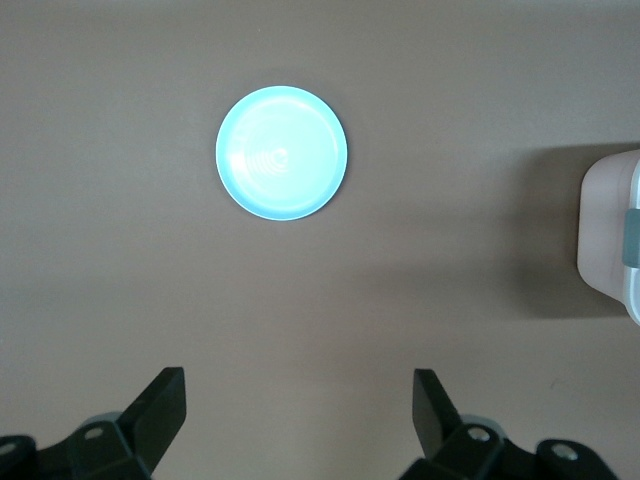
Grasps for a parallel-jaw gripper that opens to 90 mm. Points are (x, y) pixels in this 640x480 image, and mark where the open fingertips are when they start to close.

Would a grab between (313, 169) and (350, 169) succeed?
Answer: Yes

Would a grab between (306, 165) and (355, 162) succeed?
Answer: Yes

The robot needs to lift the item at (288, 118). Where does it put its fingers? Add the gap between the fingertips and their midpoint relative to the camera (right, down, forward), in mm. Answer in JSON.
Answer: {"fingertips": [[305, 152], [352, 144]], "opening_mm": 67, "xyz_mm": [8, -137, 555]}

